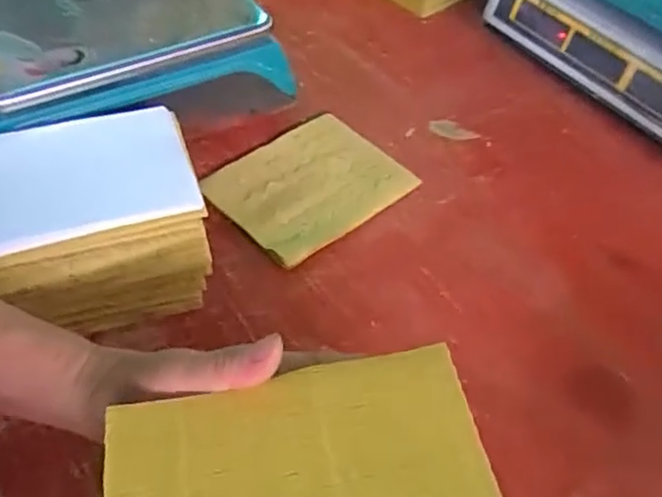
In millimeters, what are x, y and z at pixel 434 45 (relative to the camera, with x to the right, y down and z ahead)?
(119, -233, 700)

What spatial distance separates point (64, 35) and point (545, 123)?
0.44 meters

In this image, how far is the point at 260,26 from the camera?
1.712 ft

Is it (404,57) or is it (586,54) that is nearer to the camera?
(586,54)

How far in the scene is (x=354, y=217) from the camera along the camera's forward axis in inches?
20.45

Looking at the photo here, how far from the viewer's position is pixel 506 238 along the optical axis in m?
0.51

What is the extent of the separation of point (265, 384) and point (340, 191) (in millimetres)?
270

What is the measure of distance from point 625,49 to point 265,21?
13.65 inches

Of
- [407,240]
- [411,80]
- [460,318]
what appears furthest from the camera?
[411,80]

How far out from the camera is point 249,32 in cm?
51.9

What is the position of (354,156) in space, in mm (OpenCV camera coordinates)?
(23, -84, 562)

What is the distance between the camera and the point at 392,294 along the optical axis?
0.47 m

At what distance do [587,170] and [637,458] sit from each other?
0.902ft

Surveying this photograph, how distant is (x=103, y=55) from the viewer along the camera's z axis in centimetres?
48.3

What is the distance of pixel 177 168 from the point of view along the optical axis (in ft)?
1.49

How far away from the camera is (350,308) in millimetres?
461

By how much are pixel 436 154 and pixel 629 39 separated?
0.725ft

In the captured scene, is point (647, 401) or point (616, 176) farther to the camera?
point (616, 176)

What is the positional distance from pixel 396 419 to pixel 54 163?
316mm

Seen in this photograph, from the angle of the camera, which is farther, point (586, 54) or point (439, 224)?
point (586, 54)

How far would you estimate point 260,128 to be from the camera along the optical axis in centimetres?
57.9

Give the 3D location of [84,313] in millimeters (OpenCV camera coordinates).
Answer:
(-165, 44, 430)

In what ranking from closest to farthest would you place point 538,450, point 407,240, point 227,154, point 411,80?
point 538,450, point 407,240, point 227,154, point 411,80
